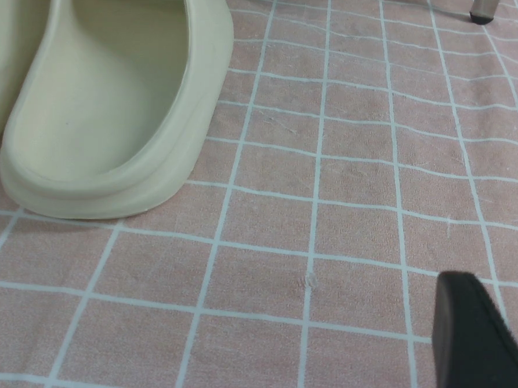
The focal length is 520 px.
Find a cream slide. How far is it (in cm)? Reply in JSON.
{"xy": [111, 99], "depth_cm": 32.3}
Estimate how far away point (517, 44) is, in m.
0.436
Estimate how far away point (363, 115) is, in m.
0.352
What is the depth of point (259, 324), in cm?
23.7
